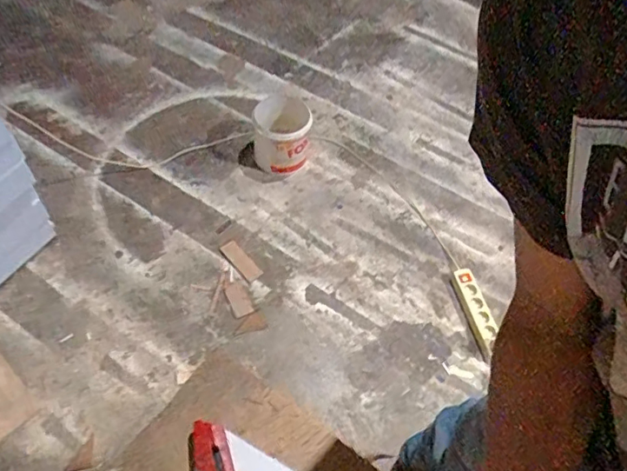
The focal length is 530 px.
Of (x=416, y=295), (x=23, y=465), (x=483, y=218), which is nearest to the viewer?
(x=23, y=465)

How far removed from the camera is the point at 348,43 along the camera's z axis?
2361mm

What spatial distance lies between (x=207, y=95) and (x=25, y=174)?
1214 millimetres

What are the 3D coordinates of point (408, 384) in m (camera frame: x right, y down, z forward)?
(0.254, 0.398, 1.409)

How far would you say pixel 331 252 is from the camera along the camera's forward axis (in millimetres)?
1682

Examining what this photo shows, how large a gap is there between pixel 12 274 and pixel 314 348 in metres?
1.081

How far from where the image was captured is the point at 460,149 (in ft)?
6.272

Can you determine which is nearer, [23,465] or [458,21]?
[23,465]

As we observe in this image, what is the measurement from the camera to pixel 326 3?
8.257 feet

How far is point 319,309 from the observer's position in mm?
1563

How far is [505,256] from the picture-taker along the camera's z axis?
5.413 ft

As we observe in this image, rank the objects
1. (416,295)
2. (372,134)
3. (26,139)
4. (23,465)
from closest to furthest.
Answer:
(23,465), (416,295), (372,134), (26,139)

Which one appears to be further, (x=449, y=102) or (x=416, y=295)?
(x=449, y=102)

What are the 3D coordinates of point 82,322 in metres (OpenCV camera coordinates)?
(-0.694, 0.263, 1.585)

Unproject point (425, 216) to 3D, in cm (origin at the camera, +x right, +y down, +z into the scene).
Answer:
(37.6, -6.2, 176.2)

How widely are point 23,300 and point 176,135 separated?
0.881m

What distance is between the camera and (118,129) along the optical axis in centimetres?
245.8

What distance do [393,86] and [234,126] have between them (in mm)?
661

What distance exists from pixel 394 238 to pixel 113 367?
3.047 feet

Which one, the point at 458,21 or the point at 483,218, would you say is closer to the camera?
the point at 483,218

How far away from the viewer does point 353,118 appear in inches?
80.93

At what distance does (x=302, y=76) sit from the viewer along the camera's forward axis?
225.7 centimetres

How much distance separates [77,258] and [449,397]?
4.158 feet
